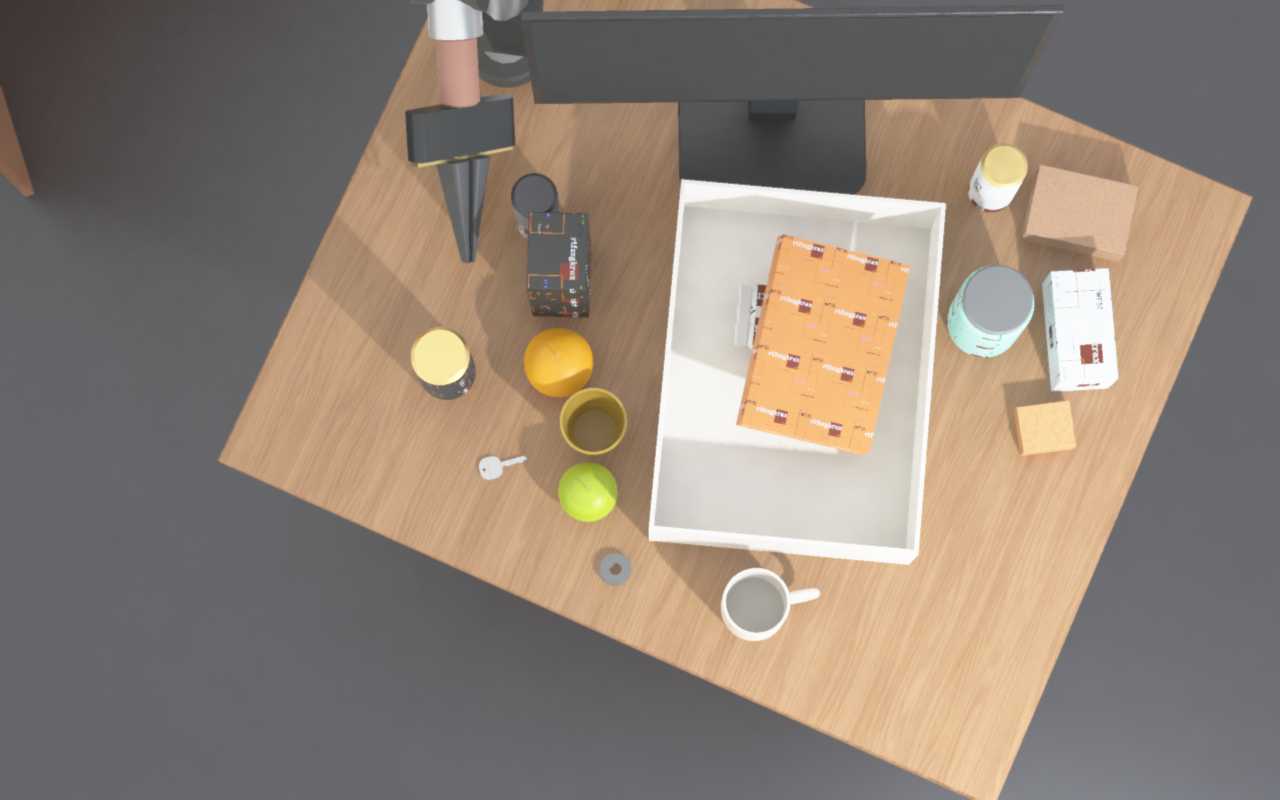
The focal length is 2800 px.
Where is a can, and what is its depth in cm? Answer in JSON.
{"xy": [997, 177], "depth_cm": 316.2}
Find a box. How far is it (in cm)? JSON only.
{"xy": [1044, 428], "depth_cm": 322.6}
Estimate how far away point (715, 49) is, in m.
2.955
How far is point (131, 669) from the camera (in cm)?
408.4
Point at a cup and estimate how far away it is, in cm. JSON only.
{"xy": [593, 421], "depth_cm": 325.3}
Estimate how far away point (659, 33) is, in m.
2.893
